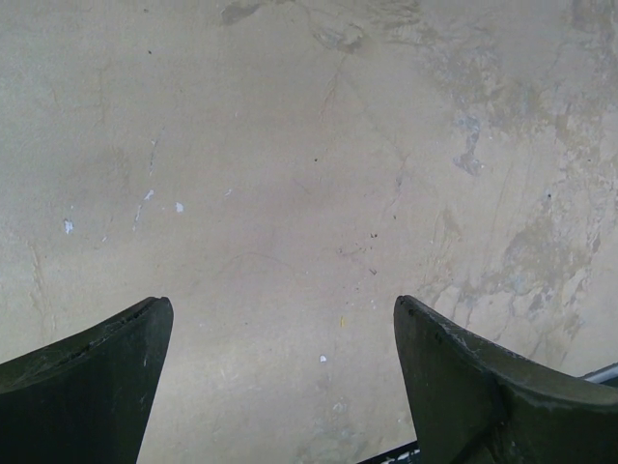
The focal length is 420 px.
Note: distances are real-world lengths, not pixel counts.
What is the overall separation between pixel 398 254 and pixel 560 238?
21.2cm

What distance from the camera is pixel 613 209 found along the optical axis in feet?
1.603

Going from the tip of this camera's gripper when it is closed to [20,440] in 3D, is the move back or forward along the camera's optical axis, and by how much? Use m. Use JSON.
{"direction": "back", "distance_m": 0.082}

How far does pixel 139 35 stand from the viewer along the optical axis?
284 millimetres

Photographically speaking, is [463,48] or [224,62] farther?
[463,48]

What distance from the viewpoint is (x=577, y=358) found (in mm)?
464

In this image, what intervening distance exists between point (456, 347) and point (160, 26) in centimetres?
29.3

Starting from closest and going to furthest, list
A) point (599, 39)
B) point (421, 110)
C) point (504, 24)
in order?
point (421, 110), point (504, 24), point (599, 39)

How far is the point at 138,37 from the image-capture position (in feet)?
0.930

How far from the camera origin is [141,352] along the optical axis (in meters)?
0.118

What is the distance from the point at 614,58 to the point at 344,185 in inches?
15.51

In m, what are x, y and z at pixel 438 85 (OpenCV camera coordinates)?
(0.120, -0.135, 0.386)

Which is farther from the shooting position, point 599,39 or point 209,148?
point 599,39

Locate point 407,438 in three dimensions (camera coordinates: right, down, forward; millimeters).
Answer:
(89, 186, 372)

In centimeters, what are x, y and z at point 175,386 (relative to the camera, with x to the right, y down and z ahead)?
(-9.5, 11.0, 29.2)

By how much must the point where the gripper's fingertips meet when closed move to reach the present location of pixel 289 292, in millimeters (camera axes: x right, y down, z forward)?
(-6, 22, 179)

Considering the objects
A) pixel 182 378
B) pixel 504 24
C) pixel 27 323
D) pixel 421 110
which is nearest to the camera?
pixel 27 323

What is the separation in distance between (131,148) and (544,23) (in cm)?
43.5

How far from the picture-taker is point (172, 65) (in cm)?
29.2

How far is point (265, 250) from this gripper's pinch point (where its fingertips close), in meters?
0.173

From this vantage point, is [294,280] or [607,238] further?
[607,238]

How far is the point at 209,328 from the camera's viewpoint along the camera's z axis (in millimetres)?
302

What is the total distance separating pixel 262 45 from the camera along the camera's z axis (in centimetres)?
31.9

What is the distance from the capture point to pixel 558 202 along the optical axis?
1.478 feet

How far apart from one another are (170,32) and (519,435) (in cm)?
31.4

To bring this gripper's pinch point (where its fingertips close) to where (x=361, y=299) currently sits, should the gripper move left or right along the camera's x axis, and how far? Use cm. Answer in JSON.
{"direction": "right", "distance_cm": 5.4}

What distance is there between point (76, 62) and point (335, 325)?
0.875ft
